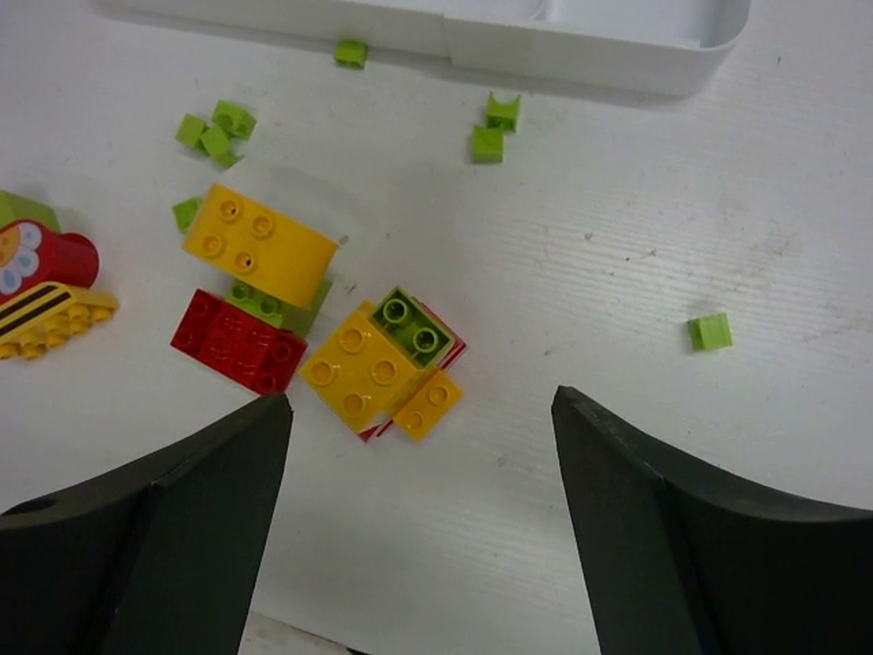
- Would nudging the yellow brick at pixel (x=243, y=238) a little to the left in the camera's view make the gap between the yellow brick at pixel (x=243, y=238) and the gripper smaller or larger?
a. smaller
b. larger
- b
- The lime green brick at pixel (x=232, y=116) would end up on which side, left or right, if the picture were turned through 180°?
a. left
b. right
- b
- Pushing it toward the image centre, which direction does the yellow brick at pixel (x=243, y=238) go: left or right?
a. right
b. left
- a
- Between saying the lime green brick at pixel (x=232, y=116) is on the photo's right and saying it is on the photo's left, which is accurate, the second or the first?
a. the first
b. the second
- b
